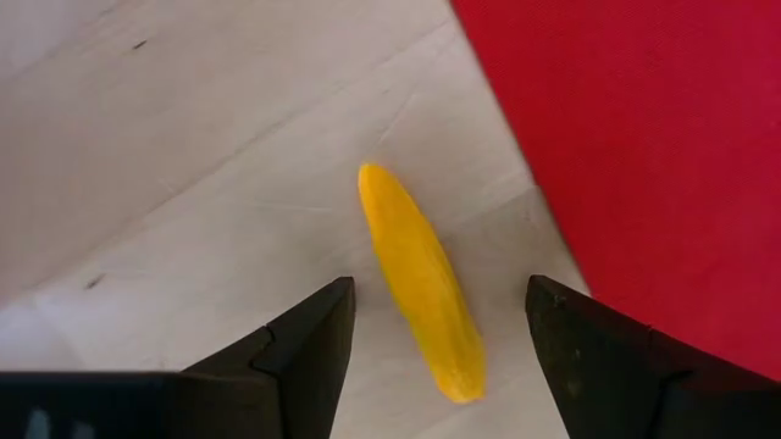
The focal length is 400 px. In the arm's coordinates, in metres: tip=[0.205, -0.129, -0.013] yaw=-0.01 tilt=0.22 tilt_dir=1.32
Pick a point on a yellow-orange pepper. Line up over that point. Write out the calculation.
Yellow-orange pepper: pixel (417, 279)
Spot straight below the gripper: (430, 292)
Gap right in the picture: about -0.005 m
Gap up in the picture: about 0.007 m
Picture right, in the arm's axes = (cos(yaw), sin(yaw)) = (cos(-0.01), sin(-0.01)) = (1.000, -0.010)
Picture up, in the arm's axes = (-sin(yaw), cos(yaw)) = (0.010, 1.000)
Move = gap right * picture right + gap up * picture up = -0.005 * (1.000, -0.010) + 0.007 * (0.010, 1.000) = (-0.005, 0.007) m
Goal = tip + move = (0.205, -0.129) + (-0.005, 0.007) = (0.200, -0.122) m
Distance to move = sqrt((-0.005)^2 + 0.007^2) = 0.009 m
Lined up to begin with (within 0.02 m)? 0.009 < 0.02, so yes
